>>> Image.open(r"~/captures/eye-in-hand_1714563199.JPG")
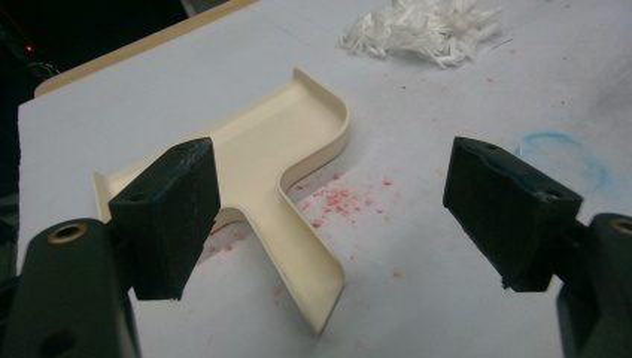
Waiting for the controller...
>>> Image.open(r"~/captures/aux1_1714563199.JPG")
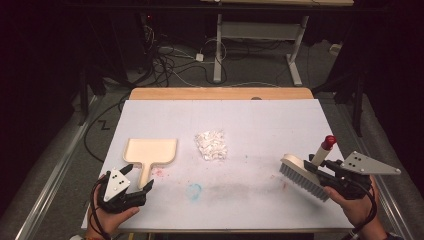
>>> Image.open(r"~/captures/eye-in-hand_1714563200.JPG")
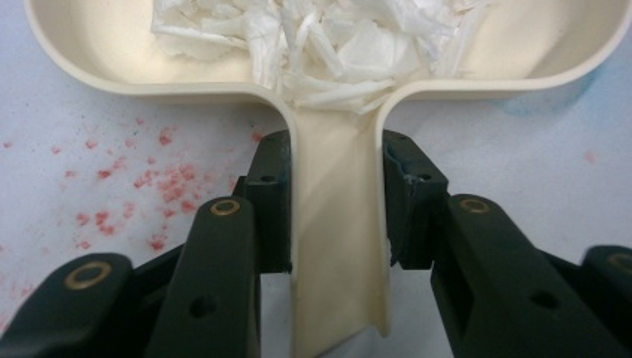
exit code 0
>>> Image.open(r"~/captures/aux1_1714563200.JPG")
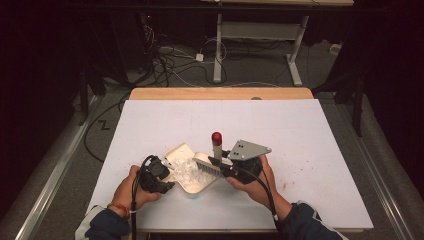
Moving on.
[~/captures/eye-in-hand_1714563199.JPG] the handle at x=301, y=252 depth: 179 millimeters
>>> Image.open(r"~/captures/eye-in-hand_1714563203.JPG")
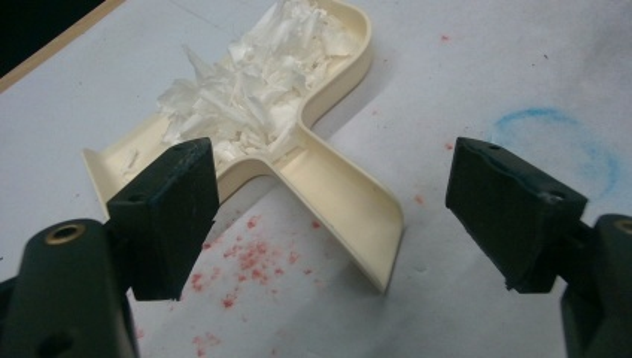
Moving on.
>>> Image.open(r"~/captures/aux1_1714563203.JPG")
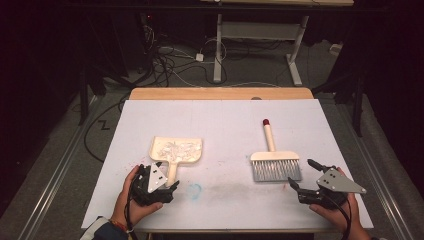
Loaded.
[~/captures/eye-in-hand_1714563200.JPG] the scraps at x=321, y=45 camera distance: 92 millimeters
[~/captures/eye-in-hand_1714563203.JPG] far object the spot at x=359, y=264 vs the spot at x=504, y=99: The spot at x=504, y=99
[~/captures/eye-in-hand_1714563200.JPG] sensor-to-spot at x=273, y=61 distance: 95 millimeters
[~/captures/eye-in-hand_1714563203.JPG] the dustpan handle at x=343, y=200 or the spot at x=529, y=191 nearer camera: The spot at x=529, y=191
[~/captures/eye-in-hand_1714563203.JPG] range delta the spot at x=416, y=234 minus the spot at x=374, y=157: -24 millimeters
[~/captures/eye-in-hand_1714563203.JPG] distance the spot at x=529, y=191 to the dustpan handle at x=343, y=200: 85 millimeters
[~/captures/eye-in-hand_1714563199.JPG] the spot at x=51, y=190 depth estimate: 252 millimeters
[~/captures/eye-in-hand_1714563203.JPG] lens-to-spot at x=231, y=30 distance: 246 millimeters
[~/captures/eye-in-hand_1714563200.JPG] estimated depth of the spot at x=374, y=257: 95 millimeters
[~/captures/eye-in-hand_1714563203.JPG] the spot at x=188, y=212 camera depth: 86 millimeters
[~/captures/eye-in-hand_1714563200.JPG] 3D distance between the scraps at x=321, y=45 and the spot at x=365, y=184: 42 millimeters
